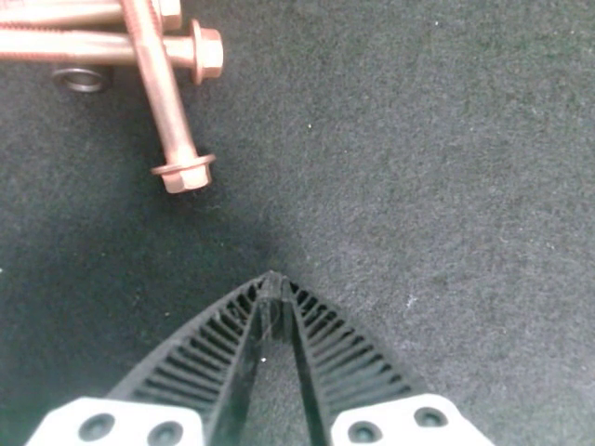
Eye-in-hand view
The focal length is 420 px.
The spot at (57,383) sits 14 centimetres from the camera.
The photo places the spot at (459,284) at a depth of 14 centimetres.
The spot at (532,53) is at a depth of 15 centimetres.
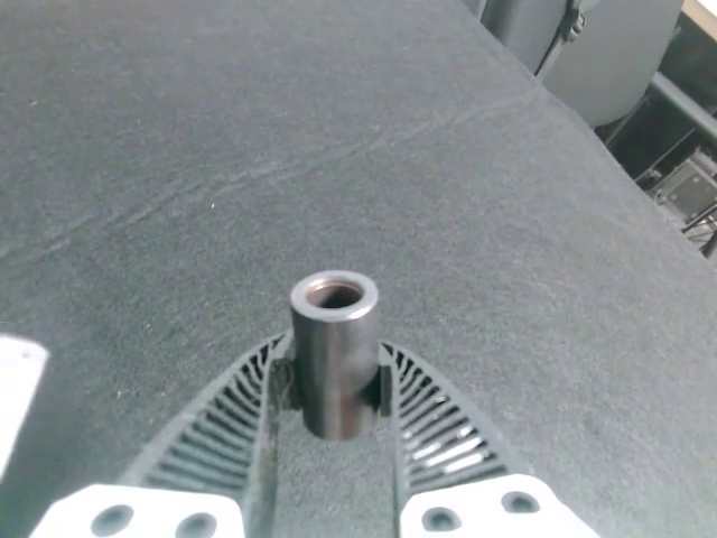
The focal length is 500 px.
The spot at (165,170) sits 27 centimetres from the camera.
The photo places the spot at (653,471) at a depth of 27 centimetres.
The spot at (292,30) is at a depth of 37 centimetres.
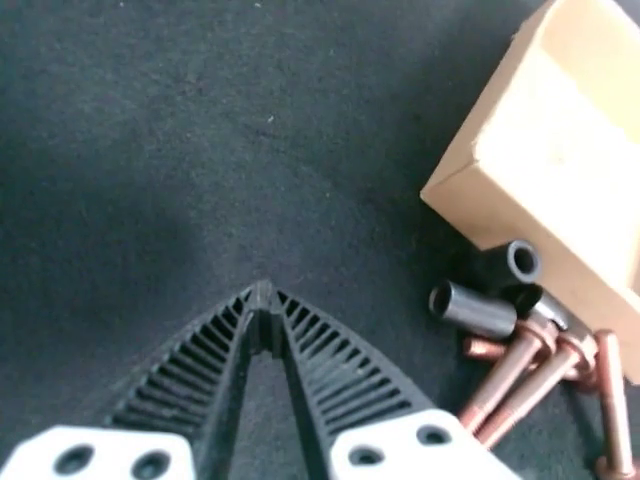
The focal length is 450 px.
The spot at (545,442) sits 18 centimetres from the camera.
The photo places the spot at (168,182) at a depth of 17 centimetres.
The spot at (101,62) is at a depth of 18 centimetres.
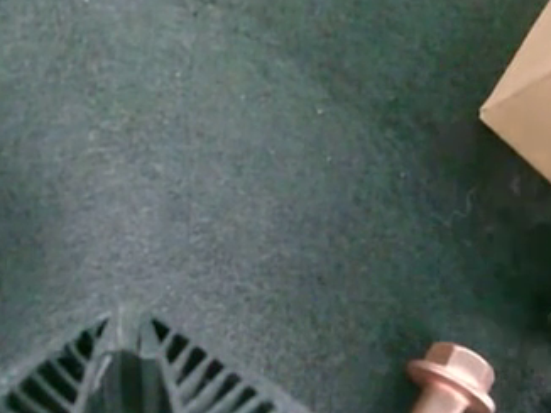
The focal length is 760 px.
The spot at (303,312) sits 18 centimetres from the camera.
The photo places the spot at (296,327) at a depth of 18 centimetres.
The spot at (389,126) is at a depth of 21 centimetres.
